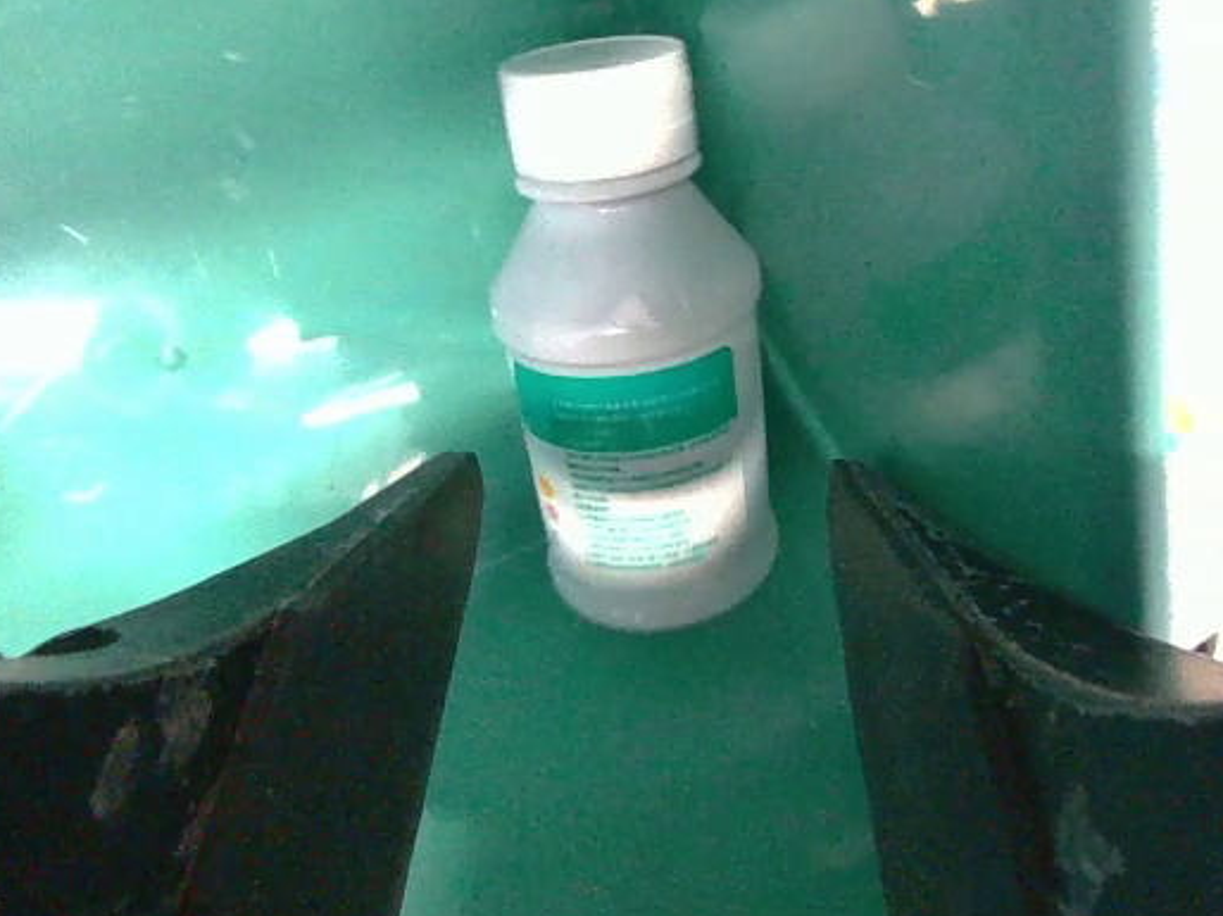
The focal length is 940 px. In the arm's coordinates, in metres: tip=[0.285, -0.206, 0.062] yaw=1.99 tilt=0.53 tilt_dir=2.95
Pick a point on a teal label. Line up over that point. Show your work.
Teal label: pixel (674, 405)
Spot straight below the gripper: (690, 469)
Gap right in the picture ≈ -0.002 m
Gap up in the picture ≈ 0.012 m
Picture right, in the arm's axes = (cos(yaw), sin(yaw)) = (cos(1.99), sin(1.99)) = (-0.407, 0.913)
Picture up, in the arm's axes = (-sin(yaw), cos(yaw)) = (-0.913, -0.407)
Move = gap right × picture right + gap up × picture up = -0.002 × (-0.407, 0.913) + 0.012 × (-0.913, -0.407) = (-0.010, -0.007) m
Target = tip + move = (0.285, -0.206) + (-0.010, -0.007) = (0.275, -0.213) m
Distance to move = √((-0.010)² + (-0.007)²) = 0.012 m
Lined up before moving (within 0.02 m)? 0.012 < 0.02, so yes
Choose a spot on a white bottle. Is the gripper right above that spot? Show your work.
White bottle: pixel (626, 291)
Spot straight below the gripper: (690, 469)
Gap right in the picture ≈ -0.008 m
Gap up in the picture ≈ 0.030 m
Picture right, in the arm's axes = (cos(yaw), sin(yaw)) = (cos(1.99), sin(1.99)) = (-0.407, 0.913)
Picture up, in the arm's axes = (-sin(yaw), cos(yaw)) = (-0.913, -0.407)
Move = gap right × picture right + gap up × picture up = -0.008 × (-0.407, 0.913) + 0.030 × (-0.913, -0.407) = (-0.024, -0.020) m
Target = tip + move = (0.285, -0.206) + (-0.024, -0.020) = (0.261, -0.226) m
Distance to move = √((-0.024)² + (-0.020)²) = 0.031 m
Lined up (within 0.02 m)? 0.031 ≥ 0.02, so no
